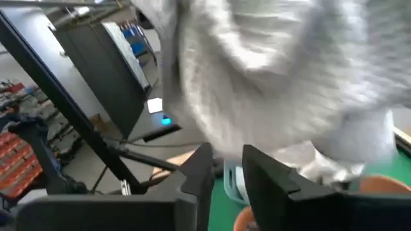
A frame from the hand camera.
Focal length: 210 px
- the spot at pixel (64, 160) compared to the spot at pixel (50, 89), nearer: The spot at pixel (50, 89)
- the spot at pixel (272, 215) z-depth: 70 mm
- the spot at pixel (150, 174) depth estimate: 762 mm
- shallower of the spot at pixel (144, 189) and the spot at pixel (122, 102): The spot at pixel (144, 189)
